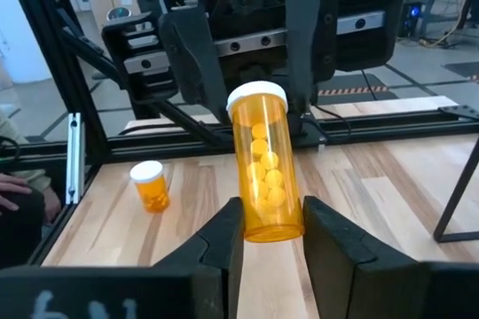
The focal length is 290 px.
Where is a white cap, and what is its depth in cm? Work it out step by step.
Position in the image: (146, 171)
Endpoints: (130, 171), (162, 171)
Size in the image = 162 - 130 = 32 px
Actual size ≈ 4.6 cm
Depth = focal length * actual size / size in the image = 290 * 4.6 / 32 = 41.7 cm
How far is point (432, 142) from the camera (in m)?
0.532
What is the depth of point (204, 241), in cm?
6.9
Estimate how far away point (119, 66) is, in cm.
19.3
